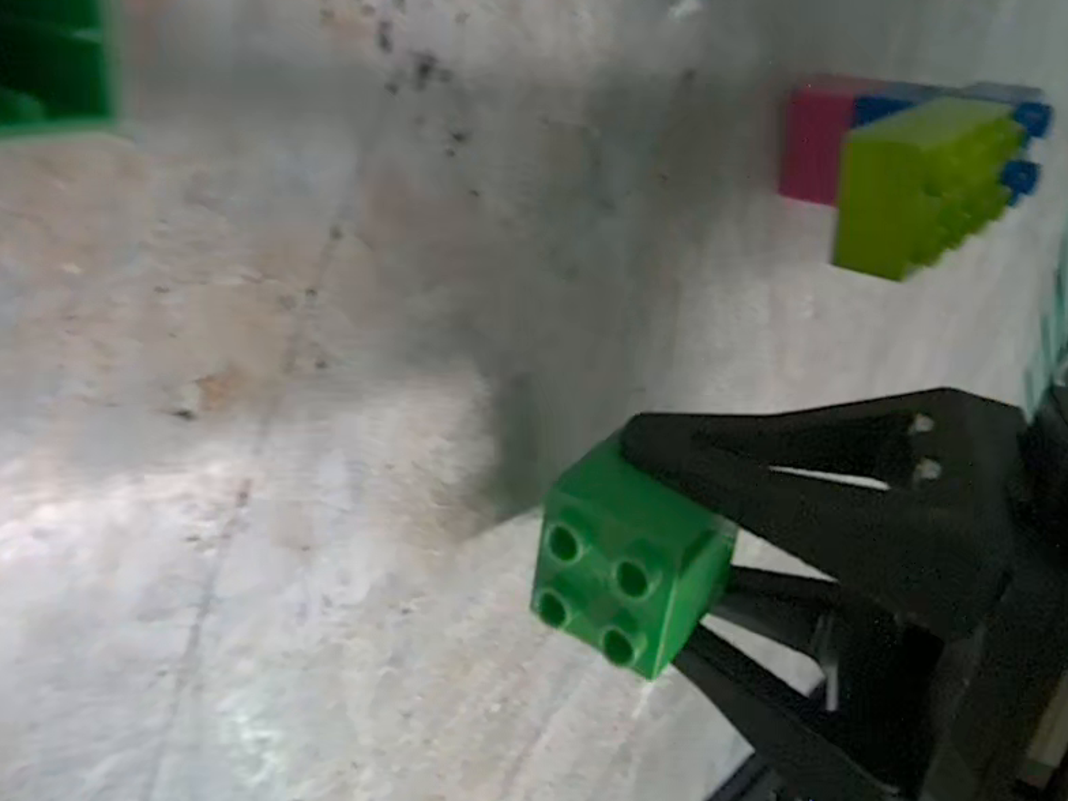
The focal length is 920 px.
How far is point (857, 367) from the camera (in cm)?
38.1
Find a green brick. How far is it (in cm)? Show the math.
Position in the image: (632, 546)
Edge pixels: (545, 504), (700, 619)
Apparent span = sqrt((700 - 545)**2 + (619 - 504)**2) = 193 px
Actual span ~ 4.2 cm
Depth = focal length * actual span / apparent span = 920 * 4.2 / 193 = 20.0 cm
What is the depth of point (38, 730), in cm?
14.2
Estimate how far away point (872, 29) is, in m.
0.306
